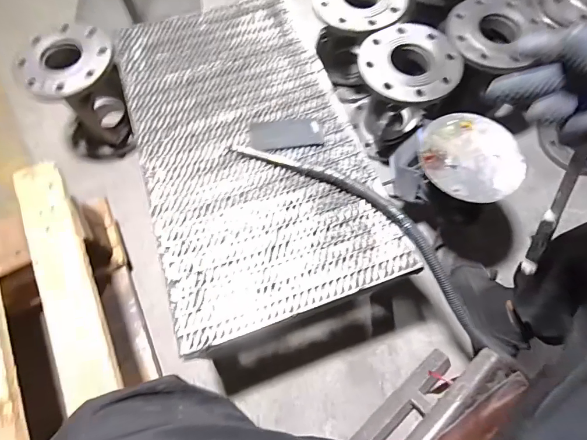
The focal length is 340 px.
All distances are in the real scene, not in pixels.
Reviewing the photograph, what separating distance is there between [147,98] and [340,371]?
65.2 centimetres

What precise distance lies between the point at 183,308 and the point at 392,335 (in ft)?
1.40

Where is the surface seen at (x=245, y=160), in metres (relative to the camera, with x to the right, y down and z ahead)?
(-0.087, -0.108, 0.624)

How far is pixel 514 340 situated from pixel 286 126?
543mm

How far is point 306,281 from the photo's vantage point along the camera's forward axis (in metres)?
0.54

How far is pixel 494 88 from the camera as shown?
11.83 inches

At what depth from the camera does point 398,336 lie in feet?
2.32

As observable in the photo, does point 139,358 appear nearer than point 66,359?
No

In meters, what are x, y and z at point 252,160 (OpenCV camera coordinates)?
(-0.074, -0.108, 0.624)

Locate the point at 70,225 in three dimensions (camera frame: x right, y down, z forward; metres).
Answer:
(-0.393, 0.010, 0.607)

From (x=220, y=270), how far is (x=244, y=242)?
0.194ft

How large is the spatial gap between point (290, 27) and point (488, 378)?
0.74 meters

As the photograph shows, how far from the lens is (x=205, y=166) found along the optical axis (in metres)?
0.62

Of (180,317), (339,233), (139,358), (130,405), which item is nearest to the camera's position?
(130,405)

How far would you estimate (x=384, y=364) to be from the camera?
26.89 inches

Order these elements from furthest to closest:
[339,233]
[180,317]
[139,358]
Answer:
[139,358]
[339,233]
[180,317]

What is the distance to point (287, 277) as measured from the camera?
546mm

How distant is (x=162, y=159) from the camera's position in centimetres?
62.8

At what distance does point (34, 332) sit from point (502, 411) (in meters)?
0.71

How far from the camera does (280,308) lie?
1.721 feet

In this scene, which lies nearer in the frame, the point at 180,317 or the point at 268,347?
the point at 180,317

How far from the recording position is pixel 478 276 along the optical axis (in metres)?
0.67

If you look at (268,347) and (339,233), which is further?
(268,347)
